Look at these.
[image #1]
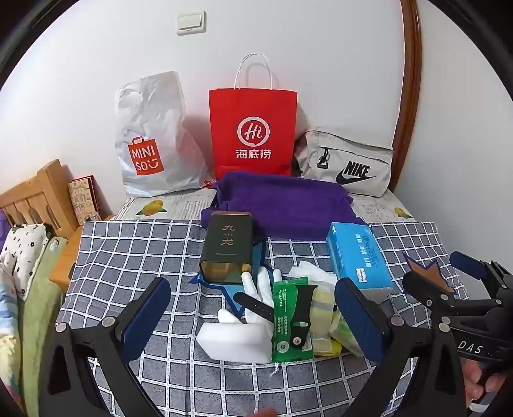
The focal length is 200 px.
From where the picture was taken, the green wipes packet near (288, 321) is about 23.7 cm away.
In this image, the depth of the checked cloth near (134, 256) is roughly 34.7 cm.
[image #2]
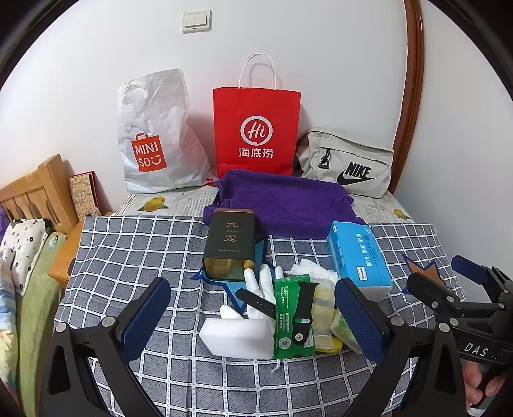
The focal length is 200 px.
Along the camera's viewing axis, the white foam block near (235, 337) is 19.4 cm out.
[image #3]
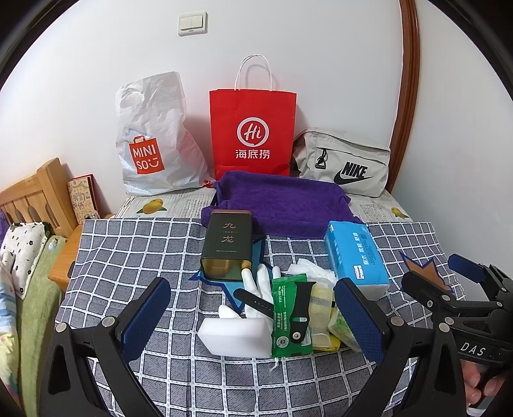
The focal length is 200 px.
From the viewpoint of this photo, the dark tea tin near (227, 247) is 30.3 cm away.
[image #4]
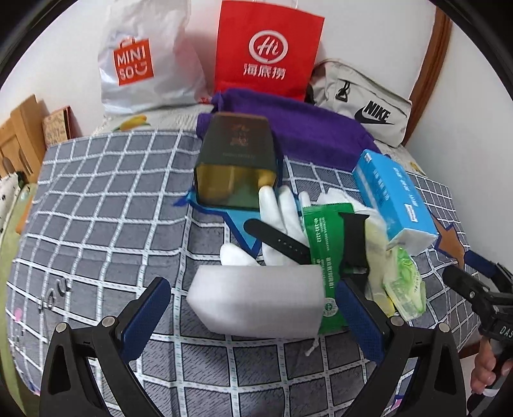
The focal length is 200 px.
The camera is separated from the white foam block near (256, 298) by 10.7 cm.
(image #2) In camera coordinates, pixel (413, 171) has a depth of 58.9 cm.
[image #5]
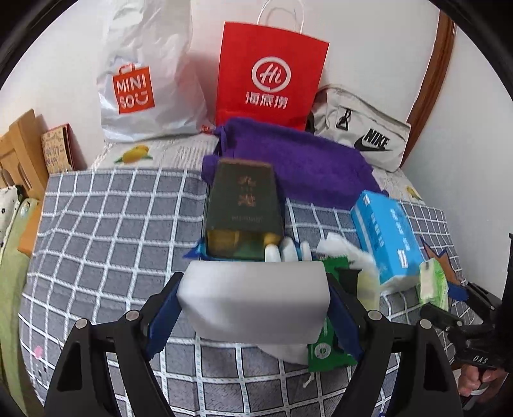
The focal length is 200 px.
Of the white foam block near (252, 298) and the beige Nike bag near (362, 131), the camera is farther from the beige Nike bag.
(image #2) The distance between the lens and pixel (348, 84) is 49.7 cm.
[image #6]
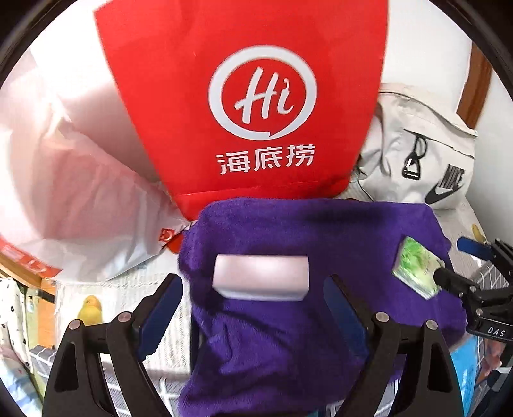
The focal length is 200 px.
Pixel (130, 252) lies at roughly 19.2 cm from the camera.
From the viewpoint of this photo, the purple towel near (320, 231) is 23.2 cm away.
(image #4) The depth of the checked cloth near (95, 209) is 18.8 cm.
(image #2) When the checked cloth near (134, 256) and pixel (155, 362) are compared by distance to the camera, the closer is pixel (155, 362).
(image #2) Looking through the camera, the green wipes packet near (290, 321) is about 23.8 cm away.
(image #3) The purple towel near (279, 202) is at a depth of 50.5 cm.
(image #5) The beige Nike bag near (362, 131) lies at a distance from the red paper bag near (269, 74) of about 27.6 cm.
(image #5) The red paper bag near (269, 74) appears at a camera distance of 33.6 cm.
